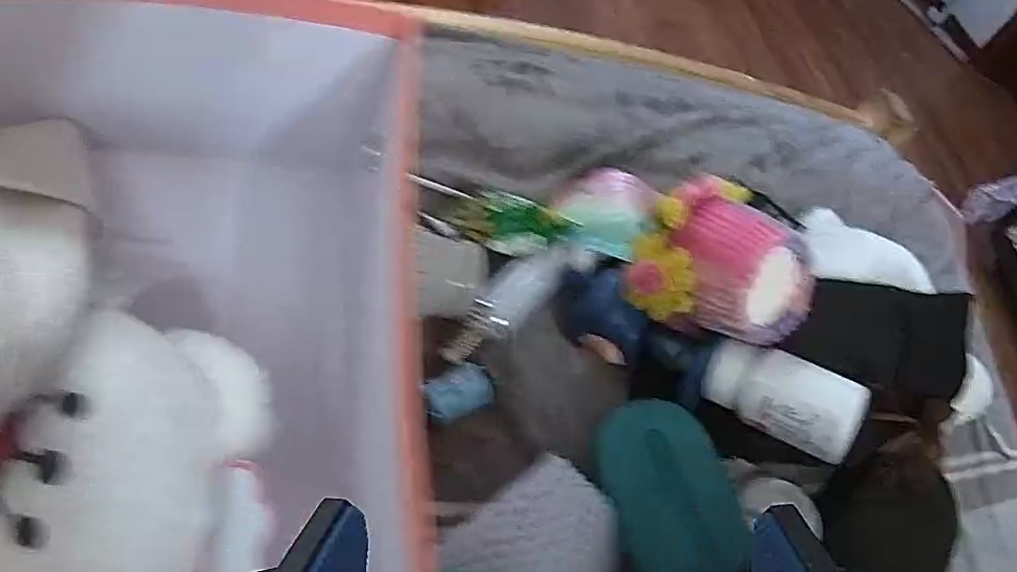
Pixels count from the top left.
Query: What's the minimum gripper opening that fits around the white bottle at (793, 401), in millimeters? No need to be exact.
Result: ~41 millimeters
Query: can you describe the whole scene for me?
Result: a pale-lined box with an orange-pink rim takes up the left side and holds white plush toys. to the right, a jumble of things lies on soft grey fabric, including a bright pink item with yellow flowers, a white bottle and a dark teal rounded object. a wooden floor shows at the top right, and two dark blue gripper tips poke in at the bottom.
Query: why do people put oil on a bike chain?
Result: it cuts down friction and helps keep the chain from wearing out or rusting.
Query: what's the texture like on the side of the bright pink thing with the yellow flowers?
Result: it has ridges running along its side.
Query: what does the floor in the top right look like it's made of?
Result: reddish-brown wood
